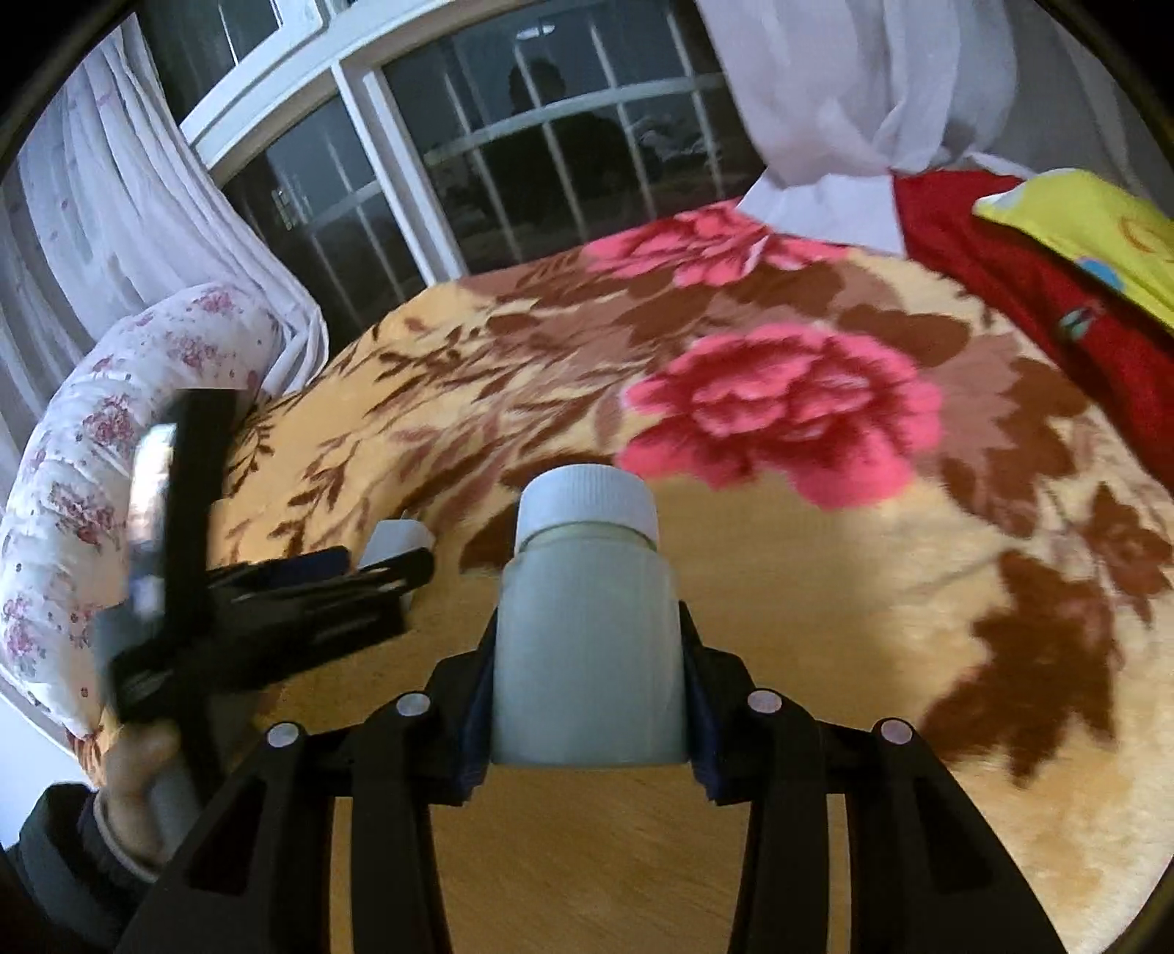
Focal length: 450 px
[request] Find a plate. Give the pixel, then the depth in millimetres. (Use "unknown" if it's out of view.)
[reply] unknown
